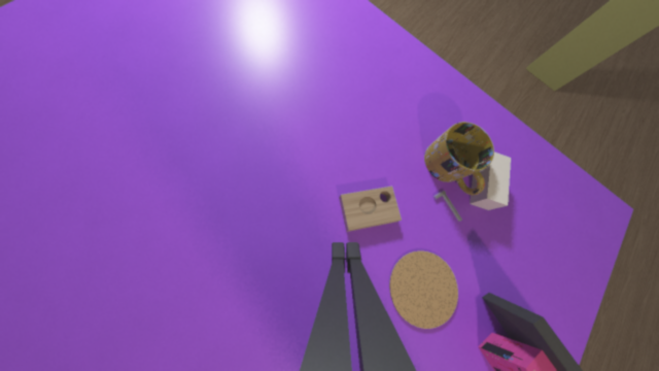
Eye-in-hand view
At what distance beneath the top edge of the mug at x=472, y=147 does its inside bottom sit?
Roughly 0.06 metres.

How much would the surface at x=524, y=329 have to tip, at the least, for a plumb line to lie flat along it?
Roughly 14°.

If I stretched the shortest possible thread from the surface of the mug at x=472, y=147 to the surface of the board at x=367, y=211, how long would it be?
Roughly 0.08 metres.

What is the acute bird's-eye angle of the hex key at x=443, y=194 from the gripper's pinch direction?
Roughly 60°.

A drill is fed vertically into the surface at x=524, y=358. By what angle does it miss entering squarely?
Roughly 90°.

